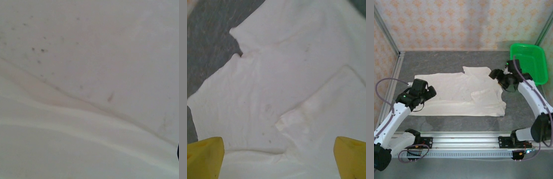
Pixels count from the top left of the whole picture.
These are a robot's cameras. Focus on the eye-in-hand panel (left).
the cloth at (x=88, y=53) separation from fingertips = 16.6 centimetres
